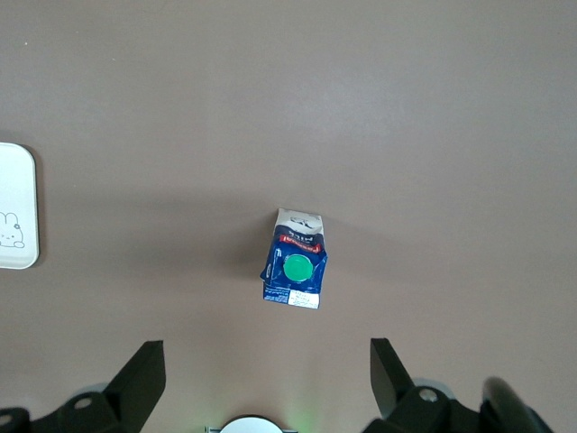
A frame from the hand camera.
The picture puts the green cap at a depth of 418 millimeters.
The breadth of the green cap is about 36 millimeters.
